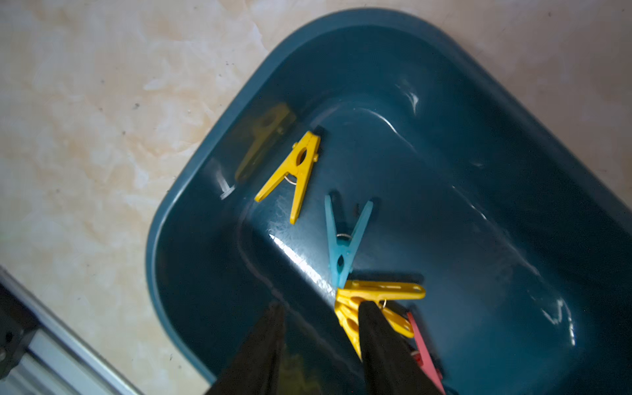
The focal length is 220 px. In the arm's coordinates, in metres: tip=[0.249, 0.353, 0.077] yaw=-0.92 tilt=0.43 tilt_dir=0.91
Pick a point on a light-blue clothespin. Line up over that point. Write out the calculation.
Light-blue clothespin: pixel (343, 249)
Going straight down, the gripper lands at: (327, 270)
Gap right in the image ~ 0.011 m
Gap up in the image ~ 0.016 m
Image right, in the arm's axes = (cos(yaw), sin(yaw)) = (cos(-0.92), sin(-0.92)) = (0.606, -0.796)
Image up, in the arm's axes = (-sin(yaw), cos(yaw)) = (0.796, 0.606)
Move = gap right * image right + gap up * image up = 0.011 * (0.606, -0.796) + 0.016 * (0.796, 0.606) = (0.019, 0.001) m
New position = tip + move = (0.249, 0.353) + (0.019, 0.001) = (0.268, 0.354) m
Distance to move = sqrt(0.019**2 + 0.001**2) = 0.019 m
Lined up before the move (within 0.02 m)? 0.019 < 0.02, so yes
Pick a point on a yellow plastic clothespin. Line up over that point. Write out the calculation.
Yellow plastic clothespin: pixel (358, 291)
Going straight down, the gripper lands at: (327, 270)
Gap right in the image ~ 0.021 m
Gap up in the image ~ -0.011 m
Image right, in the arm's axes = (cos(yaw), sin(yaw)) = (cos(-0.92), sin(-0.92)) = (0.606, -0.796)
Image up, in the arm's axes = (-sin(yaw), cos(yaw)) = (0.796, 0.606)
Move = gap right * image right + gap up * image up = 0.021 * (0.606, -0.796) + (-0.011) * (0.796, 0.606) = (0.004, -0.023) m
New position = tip + move = (0.249, 0.353) + (0.004, -0.023) = (0.253, 0.330) m
Distance to move = sqrt(0.004**2 + (-0.023)**2) = 0.023 m
Lined up before the move (within 0.02 m)? 0.023 >= 0.02, so no
